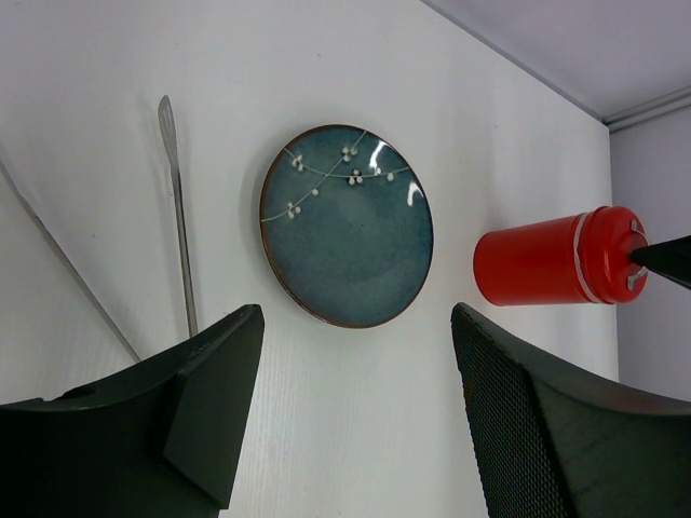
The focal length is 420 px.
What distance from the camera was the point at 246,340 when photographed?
0.130 metres

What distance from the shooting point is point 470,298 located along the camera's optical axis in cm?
55.6

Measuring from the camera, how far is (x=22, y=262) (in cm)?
30.0

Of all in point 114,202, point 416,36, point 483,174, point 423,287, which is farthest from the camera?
point 483,174

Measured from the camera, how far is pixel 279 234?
15.65 inches

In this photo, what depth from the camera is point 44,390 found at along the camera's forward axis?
0.299 meters

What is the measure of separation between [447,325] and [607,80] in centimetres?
56.3

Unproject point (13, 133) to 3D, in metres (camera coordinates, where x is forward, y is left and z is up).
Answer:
(0.306, 0.248, 0.093)

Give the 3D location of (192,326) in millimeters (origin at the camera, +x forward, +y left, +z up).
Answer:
(358, 135, -57)

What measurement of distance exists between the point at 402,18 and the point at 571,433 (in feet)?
1.936

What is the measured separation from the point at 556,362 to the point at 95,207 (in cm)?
34.8

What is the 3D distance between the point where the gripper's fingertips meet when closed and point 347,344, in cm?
30.1

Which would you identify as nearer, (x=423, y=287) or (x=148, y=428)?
(x=148, y=428)

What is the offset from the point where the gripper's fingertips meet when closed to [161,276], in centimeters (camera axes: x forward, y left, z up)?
(20.1, 15.9, 0.5)

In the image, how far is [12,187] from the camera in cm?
30.2

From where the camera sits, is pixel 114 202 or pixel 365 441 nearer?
pixel 114 202

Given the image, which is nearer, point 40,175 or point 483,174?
point 40,175

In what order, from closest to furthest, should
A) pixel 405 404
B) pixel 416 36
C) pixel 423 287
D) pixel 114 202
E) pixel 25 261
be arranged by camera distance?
pixel 25 261
pixel 114 202
pixel 405 404
pixel 423 287
pixel 416 36

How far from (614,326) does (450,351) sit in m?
0.429

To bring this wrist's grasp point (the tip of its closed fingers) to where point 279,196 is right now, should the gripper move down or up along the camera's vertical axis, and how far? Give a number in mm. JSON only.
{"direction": "up", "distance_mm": 79}

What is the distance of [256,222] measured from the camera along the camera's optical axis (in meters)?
0.403

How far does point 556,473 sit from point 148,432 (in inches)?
2.75

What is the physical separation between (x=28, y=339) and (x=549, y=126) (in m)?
0.758

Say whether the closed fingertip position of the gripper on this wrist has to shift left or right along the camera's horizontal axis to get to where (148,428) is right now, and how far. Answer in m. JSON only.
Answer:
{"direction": "left", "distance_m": 0.035}

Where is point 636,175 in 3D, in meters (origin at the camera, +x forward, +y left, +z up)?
(0.824, -0.564, 0.166)

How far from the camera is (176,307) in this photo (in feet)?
1.162

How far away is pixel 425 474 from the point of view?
0.481 meters
